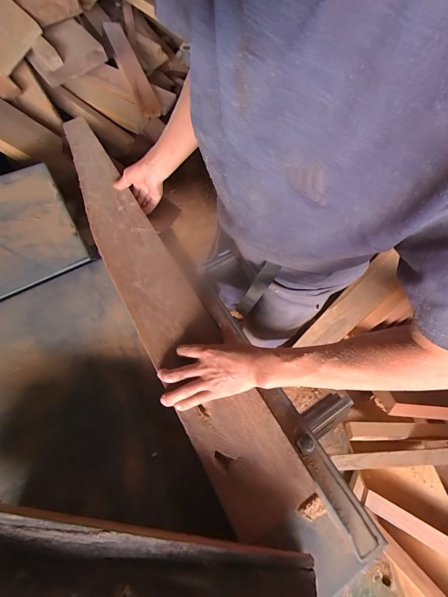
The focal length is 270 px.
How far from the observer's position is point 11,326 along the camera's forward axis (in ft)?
1.778

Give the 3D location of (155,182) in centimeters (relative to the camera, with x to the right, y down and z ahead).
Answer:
(-15.9, -26.8, 62.2)

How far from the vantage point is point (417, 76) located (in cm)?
14.8

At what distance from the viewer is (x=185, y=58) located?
150.7 centimetres

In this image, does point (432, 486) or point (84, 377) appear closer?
point (84, 377)

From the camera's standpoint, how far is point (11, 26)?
98.5 cm

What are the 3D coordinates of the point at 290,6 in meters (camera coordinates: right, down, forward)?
(0.039, -0.172, 0.158)

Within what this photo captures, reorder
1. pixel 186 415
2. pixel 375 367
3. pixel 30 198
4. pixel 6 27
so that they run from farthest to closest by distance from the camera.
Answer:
pixel 6 27
pixel 30 198
pixel 186 415
pixel 375 367

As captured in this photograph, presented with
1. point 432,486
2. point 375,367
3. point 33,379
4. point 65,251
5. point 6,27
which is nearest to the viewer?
point 375,367

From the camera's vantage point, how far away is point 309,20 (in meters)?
0.155

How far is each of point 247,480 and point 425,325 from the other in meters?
0.322

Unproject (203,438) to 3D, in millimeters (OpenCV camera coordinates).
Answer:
(-31, 218, 419)

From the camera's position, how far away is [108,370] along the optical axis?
0.520m

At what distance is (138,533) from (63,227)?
0.651m

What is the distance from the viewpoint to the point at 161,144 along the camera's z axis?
21.46 inches

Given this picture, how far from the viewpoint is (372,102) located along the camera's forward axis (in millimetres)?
167

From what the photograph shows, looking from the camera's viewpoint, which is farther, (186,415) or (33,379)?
(33,379)

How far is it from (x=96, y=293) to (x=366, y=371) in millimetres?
533

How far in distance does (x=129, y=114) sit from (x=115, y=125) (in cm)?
9.9

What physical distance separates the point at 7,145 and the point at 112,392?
94.8 cm

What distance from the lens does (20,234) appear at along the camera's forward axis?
2.184 feet

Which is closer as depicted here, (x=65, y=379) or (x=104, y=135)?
(x=65, y=379)
